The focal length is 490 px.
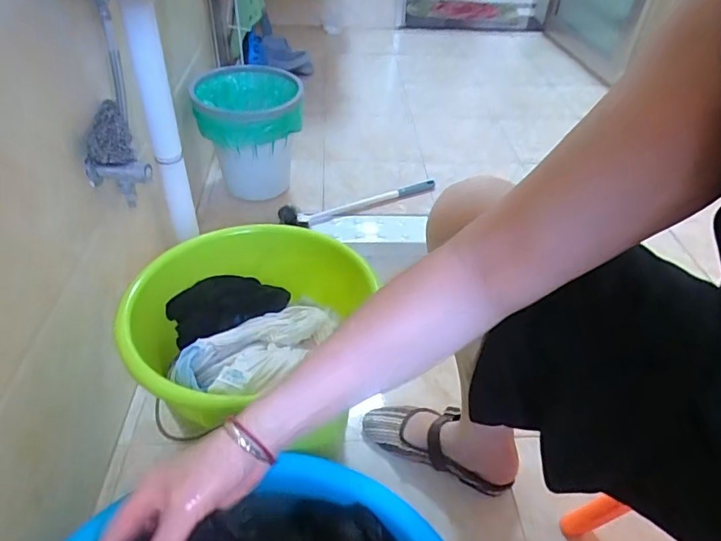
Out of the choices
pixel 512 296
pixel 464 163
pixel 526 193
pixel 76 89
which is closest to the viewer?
pixel 526 193

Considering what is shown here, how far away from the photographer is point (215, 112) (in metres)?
1.063

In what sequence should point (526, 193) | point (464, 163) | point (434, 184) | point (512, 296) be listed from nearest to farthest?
point (526, 193) → point (512, 296) → point (434, 184) → point (464, 163)

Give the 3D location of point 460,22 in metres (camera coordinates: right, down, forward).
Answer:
(0.520, -1.289, 2.552)

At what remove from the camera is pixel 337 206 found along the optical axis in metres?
1.283

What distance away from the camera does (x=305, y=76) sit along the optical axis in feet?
5.759

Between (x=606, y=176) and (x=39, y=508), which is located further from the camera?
(x=39, y=508)

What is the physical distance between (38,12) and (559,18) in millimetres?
2173

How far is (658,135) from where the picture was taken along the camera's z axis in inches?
10.32

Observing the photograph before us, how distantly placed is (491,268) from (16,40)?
59.4cm

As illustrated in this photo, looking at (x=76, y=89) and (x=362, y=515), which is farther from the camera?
(x=76, y=89)

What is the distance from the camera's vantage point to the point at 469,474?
72.9cm

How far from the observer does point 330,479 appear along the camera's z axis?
1.882 ft

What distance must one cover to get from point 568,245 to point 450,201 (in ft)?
0.730

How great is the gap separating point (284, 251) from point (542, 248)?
46.2cm

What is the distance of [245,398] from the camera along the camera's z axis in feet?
1.677

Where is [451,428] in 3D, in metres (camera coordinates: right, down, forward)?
(0.136, 0.237, 0.738)

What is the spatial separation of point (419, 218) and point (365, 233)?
0.509 feet

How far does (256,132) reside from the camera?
1.106 m

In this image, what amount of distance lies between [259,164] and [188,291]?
1.930ft

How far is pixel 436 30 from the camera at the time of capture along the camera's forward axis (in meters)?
2.398

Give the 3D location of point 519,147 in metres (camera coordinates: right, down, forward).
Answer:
(0.508, -0.394, 1.571)

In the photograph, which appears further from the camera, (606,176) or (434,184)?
(434,184)
